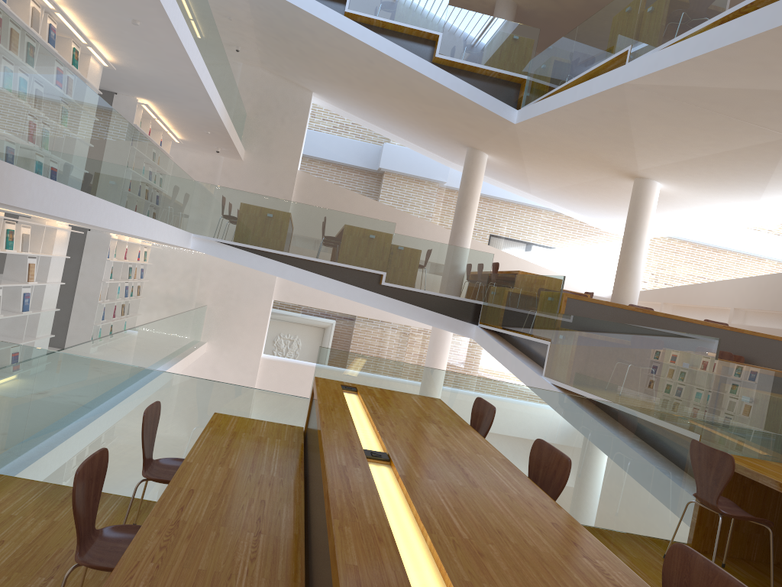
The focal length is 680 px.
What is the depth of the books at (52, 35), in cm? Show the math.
Edges: (52, 23), (51, 45)
True size ≈ 22.0 cm
Apparent size = √((52 - 51)² + (45 - 23)²) = 22 px
Depth = focal length · true size / apparent size = 680 · 22.0 / 22 = 680.0 cm
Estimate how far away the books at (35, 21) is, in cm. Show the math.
Edges: (36, 6), (35, 31)
True size ≈ 22.7 cm
Apparent size = √((36 - 35)² + (31 - 6)²) = 25 px
Depth = focal length · true size / apparent size = 680 · 22.7 / 25 = 617.4 cm
